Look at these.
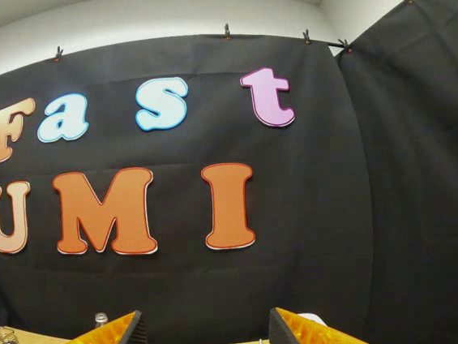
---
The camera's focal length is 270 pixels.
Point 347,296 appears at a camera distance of 77 centimetres.
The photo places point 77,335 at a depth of 63 centimetres.
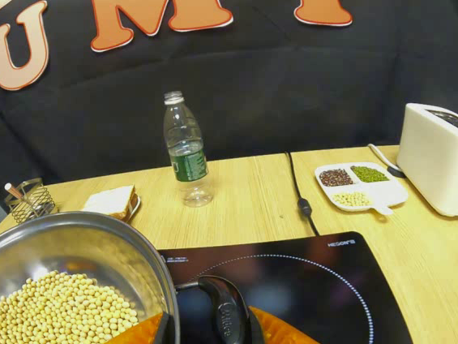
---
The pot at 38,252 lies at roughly 22 centimetres from the camera.
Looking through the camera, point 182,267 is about 27 centimetres away.
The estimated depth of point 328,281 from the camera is 22 centimetres.
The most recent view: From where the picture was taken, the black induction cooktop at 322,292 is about 21 centimetres away.
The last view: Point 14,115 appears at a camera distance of 58 centimetres.
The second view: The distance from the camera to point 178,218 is 45 centimetres.
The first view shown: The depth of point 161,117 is 88 centimetres.
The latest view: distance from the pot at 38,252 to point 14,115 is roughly 66 centimetres
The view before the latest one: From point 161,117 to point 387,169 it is 85 centimetres.
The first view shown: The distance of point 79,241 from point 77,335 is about 42 centimetres.
